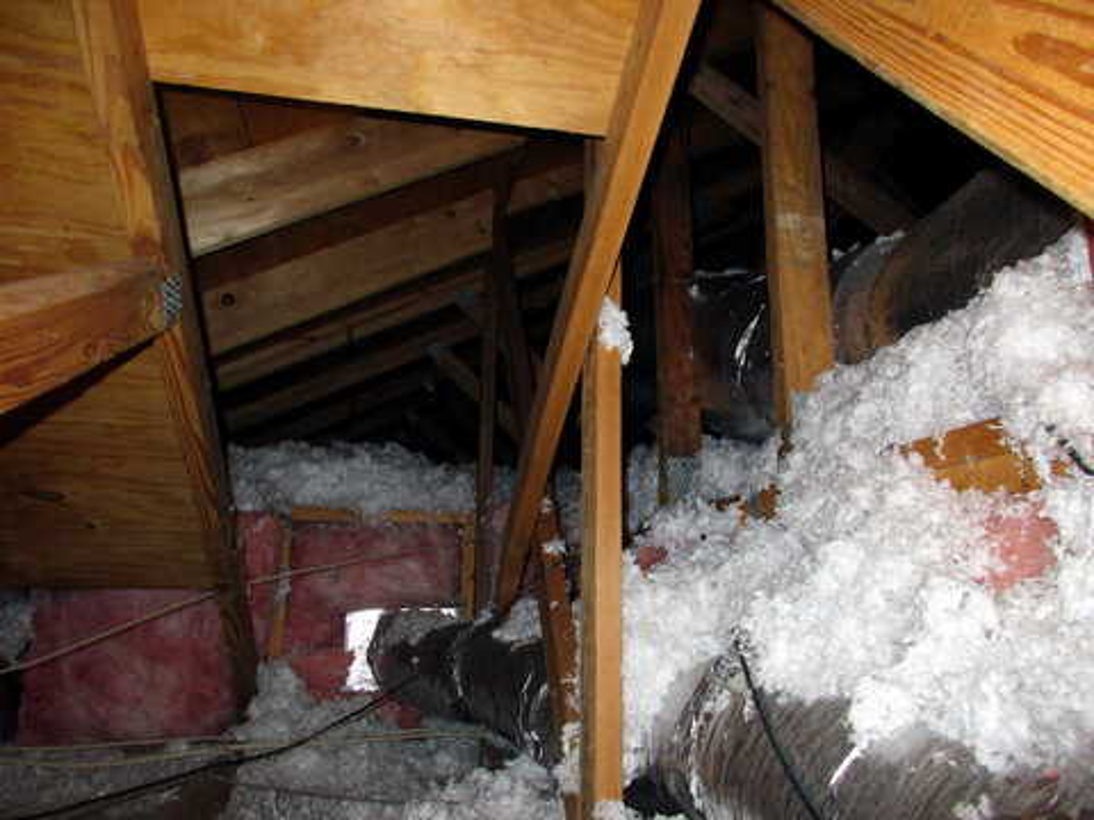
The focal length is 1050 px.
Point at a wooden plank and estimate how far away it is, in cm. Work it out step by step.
Location: (673, 308)
Edge pixels: (678, 108), (678, 499)
Apparent size = 499 - 108 = 391 px
Actual size ≈ 105.0 cm
Depth = focal length · actual size / apparent size = 1050 · 105.0 / 391 = 282.0 cm
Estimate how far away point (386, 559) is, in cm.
387.0
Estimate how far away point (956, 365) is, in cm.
176.8
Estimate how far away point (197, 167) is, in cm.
252.3
